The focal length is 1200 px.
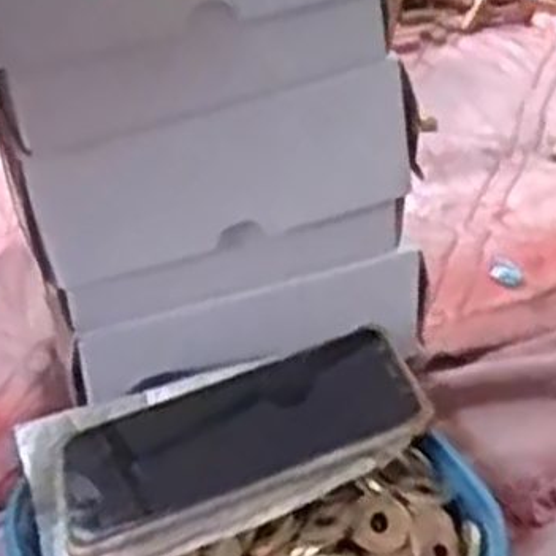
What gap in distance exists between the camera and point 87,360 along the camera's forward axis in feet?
1.891

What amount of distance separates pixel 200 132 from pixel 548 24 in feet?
1.959

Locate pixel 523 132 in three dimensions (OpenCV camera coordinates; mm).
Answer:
(182, -109, 885)

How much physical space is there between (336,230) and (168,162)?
10.0cm

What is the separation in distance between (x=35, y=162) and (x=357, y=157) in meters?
0.151

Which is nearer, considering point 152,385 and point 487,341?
point 152,385

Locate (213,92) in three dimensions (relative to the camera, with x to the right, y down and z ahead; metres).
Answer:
(-0.027, -0.078, 0.502)

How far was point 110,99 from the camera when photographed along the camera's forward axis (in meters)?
0.478

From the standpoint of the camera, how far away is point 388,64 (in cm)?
53.8

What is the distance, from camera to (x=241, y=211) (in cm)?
54.8

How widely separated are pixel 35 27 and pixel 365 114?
0.163 meters

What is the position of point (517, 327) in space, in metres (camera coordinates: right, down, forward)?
(0.142, 0.029, 0.715)

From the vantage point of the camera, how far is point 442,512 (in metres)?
0.515

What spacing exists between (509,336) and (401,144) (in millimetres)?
194

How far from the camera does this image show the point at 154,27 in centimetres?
46.7

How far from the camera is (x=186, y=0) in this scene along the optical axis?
1.535ft

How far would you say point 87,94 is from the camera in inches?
18.58

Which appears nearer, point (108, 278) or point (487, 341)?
point (108, 278)

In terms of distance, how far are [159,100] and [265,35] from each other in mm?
52

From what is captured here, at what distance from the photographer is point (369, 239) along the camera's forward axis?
587 millimetres
